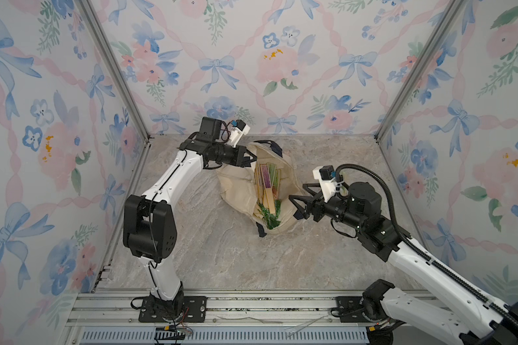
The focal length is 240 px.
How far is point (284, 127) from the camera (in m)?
1.242
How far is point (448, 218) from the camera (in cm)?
84.6
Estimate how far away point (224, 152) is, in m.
0.745
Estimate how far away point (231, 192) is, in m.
0.979
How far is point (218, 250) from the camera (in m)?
0.877
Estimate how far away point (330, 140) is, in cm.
122.0
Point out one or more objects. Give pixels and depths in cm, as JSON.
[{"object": "green fan in bag", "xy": [272, 220], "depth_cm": 92.2}]
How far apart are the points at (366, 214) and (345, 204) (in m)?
0.082
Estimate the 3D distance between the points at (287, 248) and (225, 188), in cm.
32.9
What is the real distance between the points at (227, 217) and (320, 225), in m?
0.362
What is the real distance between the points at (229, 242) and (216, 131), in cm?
42.4
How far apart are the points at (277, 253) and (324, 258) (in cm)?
16.9
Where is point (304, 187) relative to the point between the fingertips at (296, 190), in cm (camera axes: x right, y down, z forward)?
2.9, -0.8, 2.3
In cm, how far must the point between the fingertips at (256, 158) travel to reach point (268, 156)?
4.1
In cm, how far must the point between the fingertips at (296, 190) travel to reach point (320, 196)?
9.3
